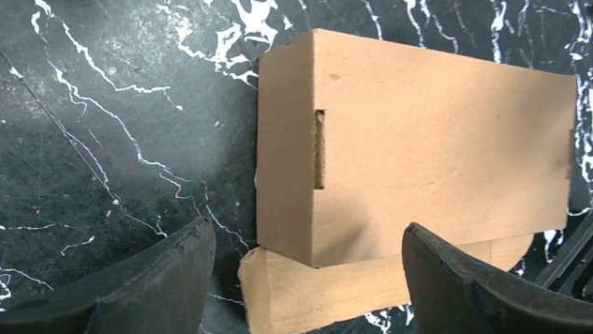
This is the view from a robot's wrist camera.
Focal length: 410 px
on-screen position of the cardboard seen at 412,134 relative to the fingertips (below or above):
above
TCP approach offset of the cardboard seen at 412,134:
4.7 cm
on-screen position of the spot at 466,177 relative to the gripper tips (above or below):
above
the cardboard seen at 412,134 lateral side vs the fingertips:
right
